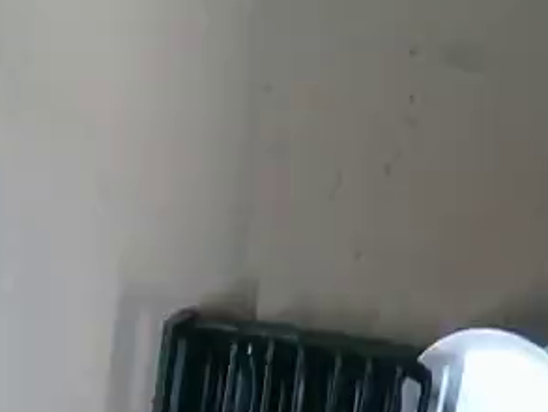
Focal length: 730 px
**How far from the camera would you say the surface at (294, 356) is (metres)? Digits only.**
0.571

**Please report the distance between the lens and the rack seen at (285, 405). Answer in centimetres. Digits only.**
57.4

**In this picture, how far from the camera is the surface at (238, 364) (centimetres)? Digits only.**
57.4

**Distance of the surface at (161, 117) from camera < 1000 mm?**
Yes

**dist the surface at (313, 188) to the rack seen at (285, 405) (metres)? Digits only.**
0.181

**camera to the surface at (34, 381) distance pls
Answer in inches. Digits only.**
24.3

